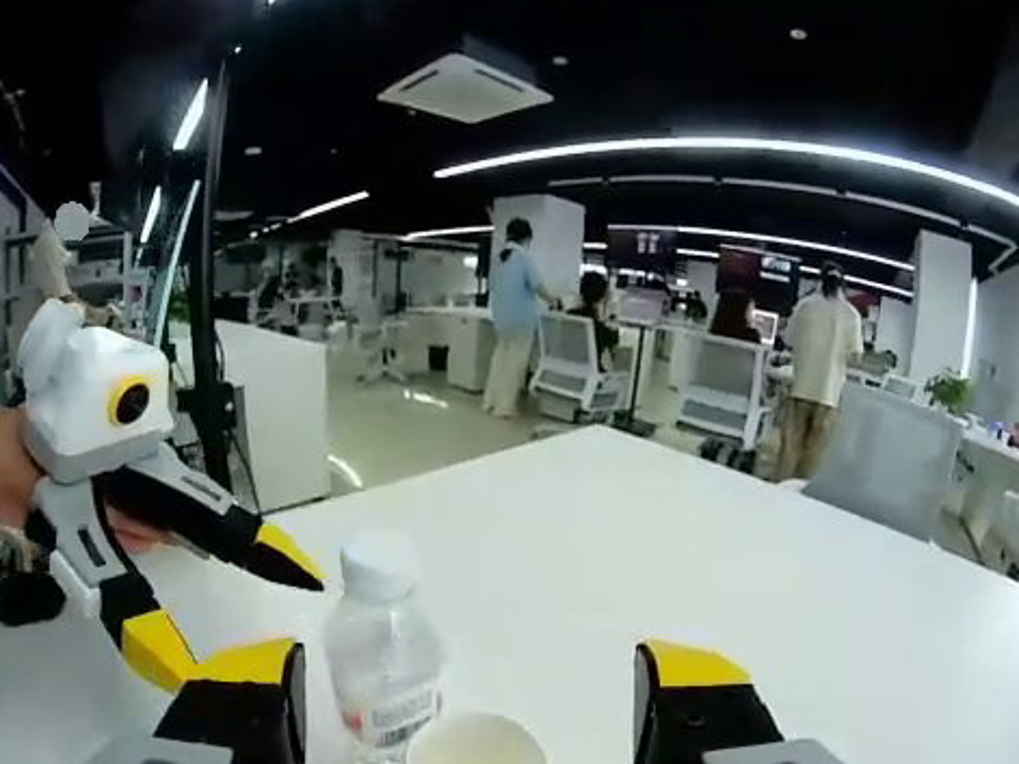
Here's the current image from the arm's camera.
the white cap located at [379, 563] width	31mm
